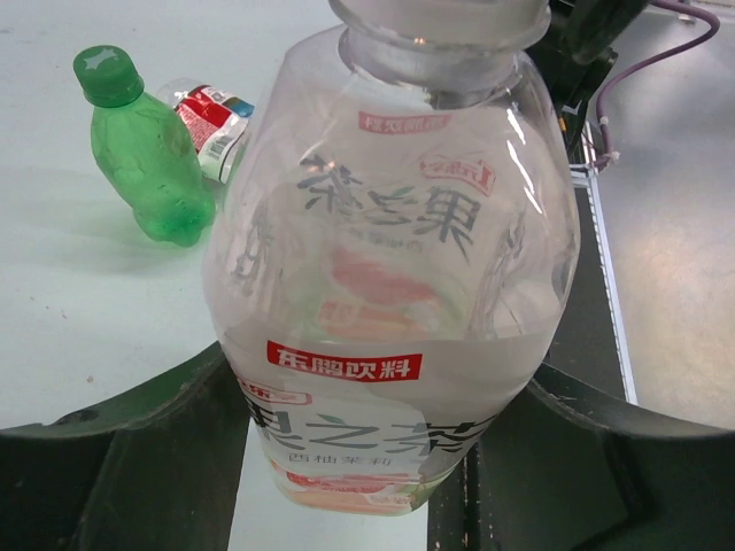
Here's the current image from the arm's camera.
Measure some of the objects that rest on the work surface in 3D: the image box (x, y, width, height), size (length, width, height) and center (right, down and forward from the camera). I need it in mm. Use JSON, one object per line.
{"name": "green plastic bottle", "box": [74, 45, 142, 202], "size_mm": [54, 38, 160], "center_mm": [-146, -71, 310]}

